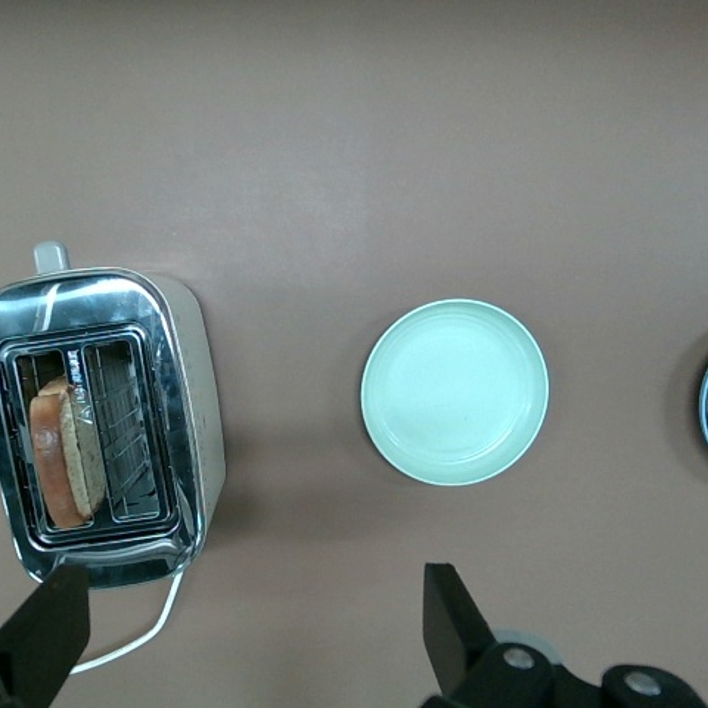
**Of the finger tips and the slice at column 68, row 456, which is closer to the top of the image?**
The slice at column 68, row 456 is closer to the top edge than the finger tips.

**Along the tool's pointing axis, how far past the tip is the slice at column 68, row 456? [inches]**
9.2 inches more.

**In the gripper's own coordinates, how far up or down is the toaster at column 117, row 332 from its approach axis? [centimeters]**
Move the gripper 6.0 centimeters up.

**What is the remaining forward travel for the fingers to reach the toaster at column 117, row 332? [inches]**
Something like 10.4 inches.

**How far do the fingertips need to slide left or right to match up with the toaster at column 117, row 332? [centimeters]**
12.1 centimeters left or so.

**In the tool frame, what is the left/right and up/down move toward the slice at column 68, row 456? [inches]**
Go 5.8 inches left and 1.0 inches down.

